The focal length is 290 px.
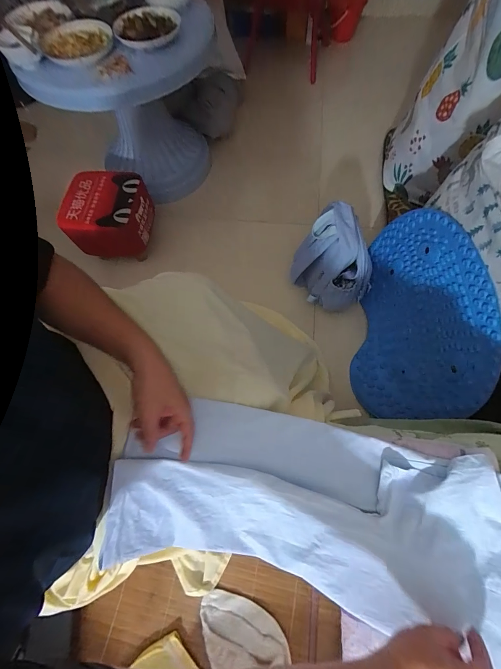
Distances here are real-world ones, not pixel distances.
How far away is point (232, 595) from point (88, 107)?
1.25 m

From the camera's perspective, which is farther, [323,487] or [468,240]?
[468,240]

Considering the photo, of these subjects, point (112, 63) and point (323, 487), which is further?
point (112, 63)

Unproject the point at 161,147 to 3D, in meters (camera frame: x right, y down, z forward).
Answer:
(-0.370, -0.776, 1.224)

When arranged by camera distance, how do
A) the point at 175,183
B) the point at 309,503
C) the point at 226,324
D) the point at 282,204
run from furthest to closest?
the point at 282,204 → the point at 175,183 → the point at 226,324 → the point at 309,503

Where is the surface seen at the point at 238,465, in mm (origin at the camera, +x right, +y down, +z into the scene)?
(-18, 200, 451)

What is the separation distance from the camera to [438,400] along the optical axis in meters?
0.81

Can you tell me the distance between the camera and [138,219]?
1086 mm

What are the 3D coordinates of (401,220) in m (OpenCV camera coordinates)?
(0.473, -0.356, 0.921)

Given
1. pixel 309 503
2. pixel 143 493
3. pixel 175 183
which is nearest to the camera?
pixel 143 493

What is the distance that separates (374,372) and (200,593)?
0.76 metres

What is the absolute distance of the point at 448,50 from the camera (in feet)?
2.99

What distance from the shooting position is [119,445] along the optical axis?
409mm

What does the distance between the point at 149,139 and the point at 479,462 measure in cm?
143.7

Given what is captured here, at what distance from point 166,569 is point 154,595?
37mm

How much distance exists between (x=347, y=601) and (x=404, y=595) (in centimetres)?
7.8

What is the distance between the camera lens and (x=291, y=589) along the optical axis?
47.5 cm

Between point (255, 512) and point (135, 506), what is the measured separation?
18.4cm

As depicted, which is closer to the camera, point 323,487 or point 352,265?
point 323,487

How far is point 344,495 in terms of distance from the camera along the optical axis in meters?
0.45

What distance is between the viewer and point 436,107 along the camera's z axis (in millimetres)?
933

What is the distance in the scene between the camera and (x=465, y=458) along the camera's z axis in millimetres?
410

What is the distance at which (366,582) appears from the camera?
418 mm
